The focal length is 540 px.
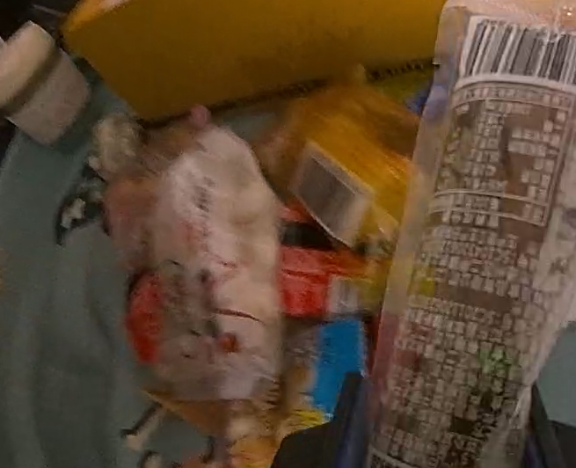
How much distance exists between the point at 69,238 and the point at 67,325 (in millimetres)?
73

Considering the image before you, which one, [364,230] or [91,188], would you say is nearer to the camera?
[364,230]

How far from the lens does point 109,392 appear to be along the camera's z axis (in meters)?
0.290

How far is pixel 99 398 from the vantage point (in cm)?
29.2

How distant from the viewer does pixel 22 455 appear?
30.5 centimetres

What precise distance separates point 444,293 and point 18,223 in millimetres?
437

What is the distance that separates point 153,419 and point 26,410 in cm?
12.3

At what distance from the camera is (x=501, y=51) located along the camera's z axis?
0.094 meters

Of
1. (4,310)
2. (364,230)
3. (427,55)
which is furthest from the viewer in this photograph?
(4,310)

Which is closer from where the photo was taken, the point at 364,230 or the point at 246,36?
the point at 364,230

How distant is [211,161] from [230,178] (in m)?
0.011

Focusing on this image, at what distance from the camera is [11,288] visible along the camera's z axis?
0.396m

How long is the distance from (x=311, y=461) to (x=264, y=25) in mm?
245

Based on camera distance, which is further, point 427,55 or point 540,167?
point 427,55

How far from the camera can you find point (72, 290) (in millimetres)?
350

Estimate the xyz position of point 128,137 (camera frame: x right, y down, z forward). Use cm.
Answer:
(-11.6, -6.7, 37.0)

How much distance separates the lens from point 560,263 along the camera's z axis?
86 millimetres

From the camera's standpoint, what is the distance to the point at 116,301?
0.320 metres

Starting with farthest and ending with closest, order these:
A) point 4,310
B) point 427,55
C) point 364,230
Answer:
point 4,310, point 427,55, point 364,230

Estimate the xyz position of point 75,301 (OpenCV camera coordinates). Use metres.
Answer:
(-0.146, 0.042, 0.342)

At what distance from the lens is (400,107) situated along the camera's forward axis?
0.826 ft

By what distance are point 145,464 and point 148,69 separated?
0.726 ft

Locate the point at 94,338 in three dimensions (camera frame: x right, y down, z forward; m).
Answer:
(-0.122, 0.061, 0.316)
